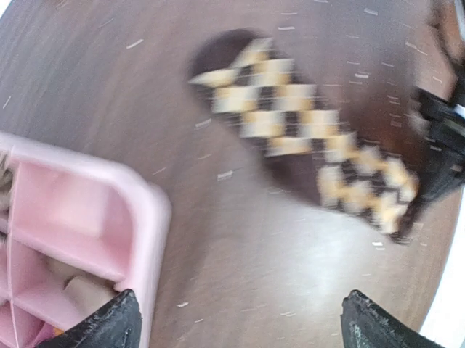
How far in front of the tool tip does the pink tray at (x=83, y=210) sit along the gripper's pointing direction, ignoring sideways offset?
The axial distance from the jaws to the pink tray at (x=83, y=210) is 9.8cm.
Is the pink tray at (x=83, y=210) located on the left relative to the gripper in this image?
Yes
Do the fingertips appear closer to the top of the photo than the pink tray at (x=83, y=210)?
No.
